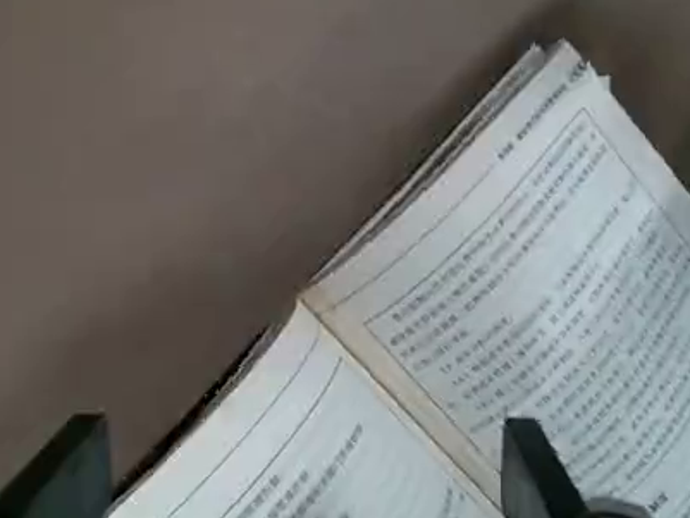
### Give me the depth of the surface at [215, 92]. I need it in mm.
roughly 252 millimeters

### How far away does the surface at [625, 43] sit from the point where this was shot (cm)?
roughly 33.7 centimeters

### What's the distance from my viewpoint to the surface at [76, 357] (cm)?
roughly 22.6 centimeters

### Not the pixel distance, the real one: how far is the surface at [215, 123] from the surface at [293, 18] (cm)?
roughly 5.7 centimeters

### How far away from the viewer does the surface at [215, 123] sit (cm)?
roughly 25.1 centimeters

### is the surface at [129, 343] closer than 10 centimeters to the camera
no

